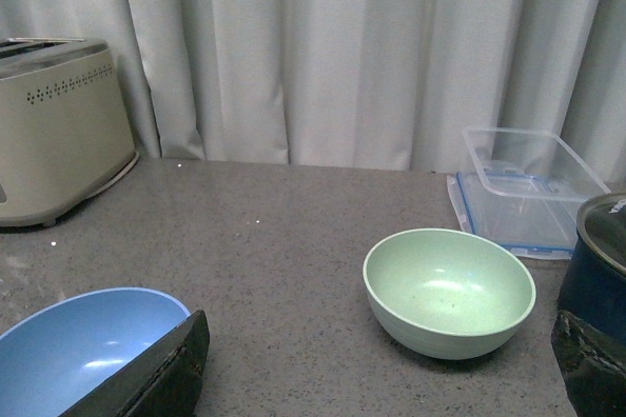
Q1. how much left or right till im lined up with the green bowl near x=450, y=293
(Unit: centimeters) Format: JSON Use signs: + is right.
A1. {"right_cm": 9.6}

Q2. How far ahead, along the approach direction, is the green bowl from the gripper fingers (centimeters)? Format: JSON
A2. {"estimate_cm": 23.3}

